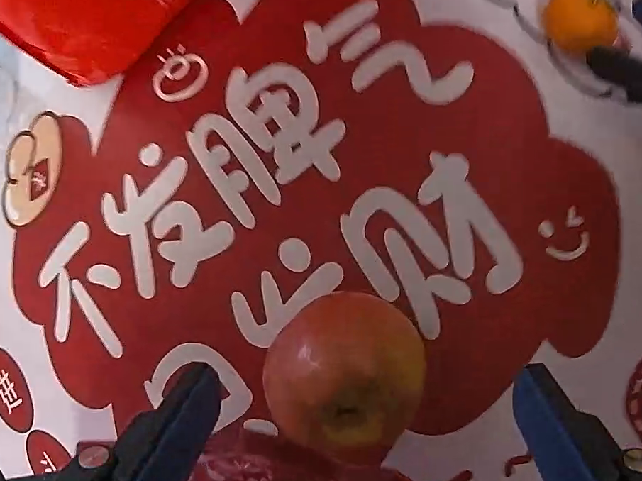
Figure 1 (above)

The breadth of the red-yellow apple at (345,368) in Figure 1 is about 6.1 centimeters.
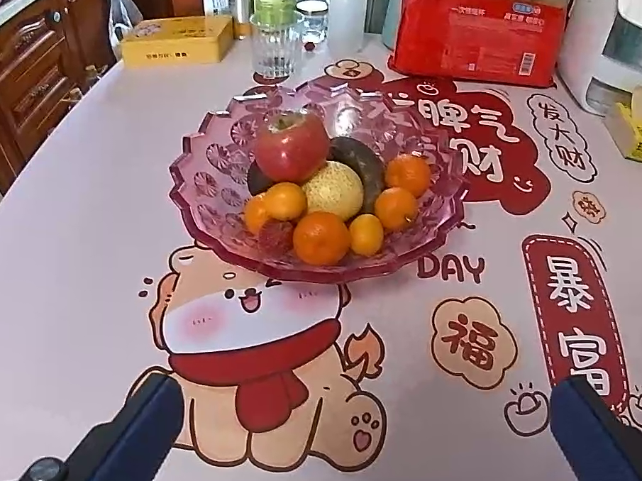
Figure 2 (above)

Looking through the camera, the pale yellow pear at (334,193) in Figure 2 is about 36.8 centimeters away.
